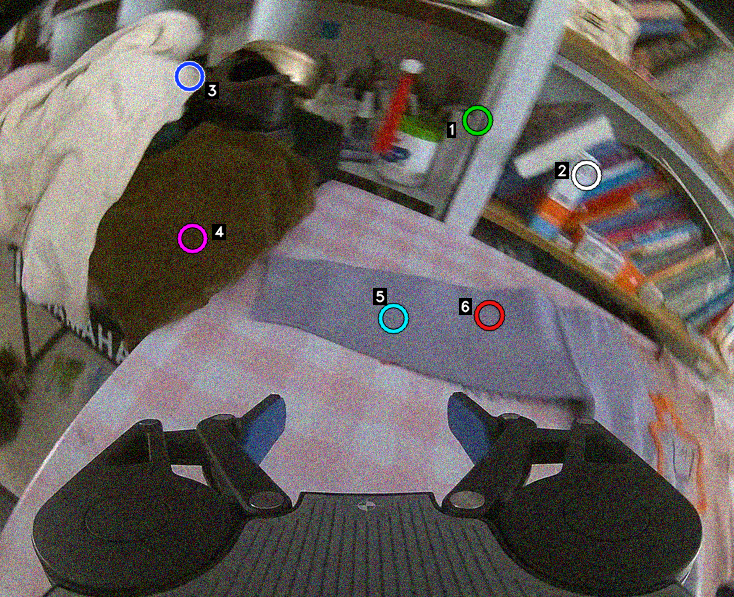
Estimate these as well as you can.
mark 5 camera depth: 27.8 cm
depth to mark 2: 37.2 cm
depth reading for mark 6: 32.5 cm
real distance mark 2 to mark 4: 47.2 cm
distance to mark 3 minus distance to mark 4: 7.4 cm
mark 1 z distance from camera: 41.2 cm
